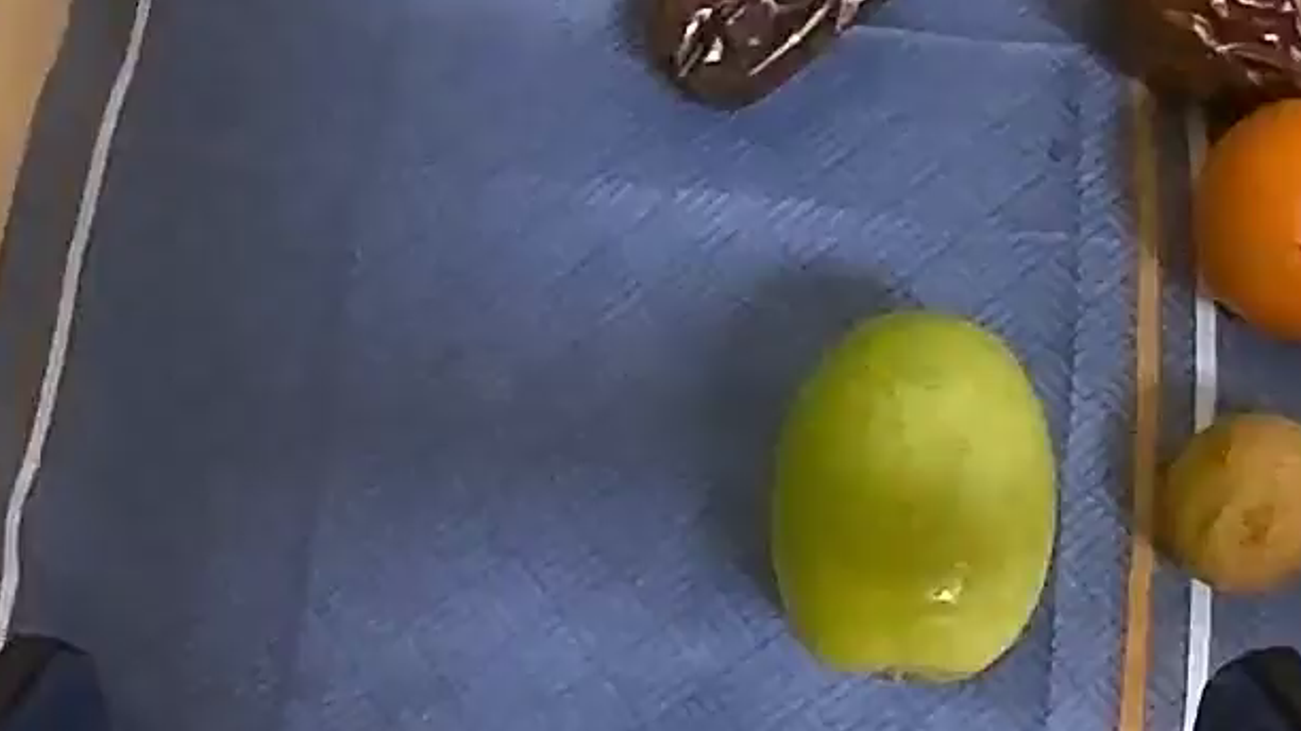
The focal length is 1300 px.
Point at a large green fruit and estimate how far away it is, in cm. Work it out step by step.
Position in the image: (919, 460)
Endpoints: (900, 675), (930, 313)
Span in the image = sqrt((930 - 900)**2 + (675 - 313)**2) = 363 px
Physical span ~ 4.7 cm
Distance from the camera = focal length * physical span / span in the image = 1300 * 4.7 / 363 = 16.8 cm
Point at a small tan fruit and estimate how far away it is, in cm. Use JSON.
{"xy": [1251, 498], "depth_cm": 16.0}
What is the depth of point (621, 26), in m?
0.224
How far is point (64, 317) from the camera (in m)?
0.224
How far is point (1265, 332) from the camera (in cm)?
17.7
